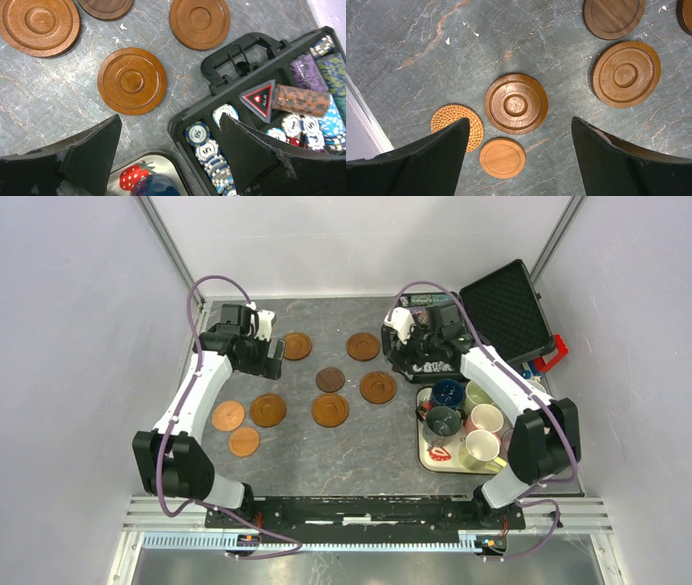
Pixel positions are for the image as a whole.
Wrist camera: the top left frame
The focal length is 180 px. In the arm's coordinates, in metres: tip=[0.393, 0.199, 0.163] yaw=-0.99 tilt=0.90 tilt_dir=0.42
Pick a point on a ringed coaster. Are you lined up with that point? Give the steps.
Ringed coaster: pixel (132, 80)
Going straight down, the gripper lands at: (153, 108)
Offset right in the picture ≈ -0.035 m
Offset up in the picture ≈ 0.046 m
Picture right, in the arm's axes = (cos(yaw), sin(yaw)) = (cos(-0.99), sin(-0.99)) = (0.549, -0.836)
Picture up, in the arm's axes = (-sin(yaw), cos(yaw)) = (0.836, 0.549)
Move = offset right · picture right + offset up · picture up = -0.035 · (0.549, -0.836) + 0.046 · (0.836, 0.549) = (0.019, 0.055) m
Target = tip + move = (0.393, 0.199) + (0.019, 0.055) = (0.412, 0.254) m
Distance to move = √(0.019² + 0.055²) = 0.058 m
Lined up (within 0.02 m)? 0.058 ≥ 0.02, so no
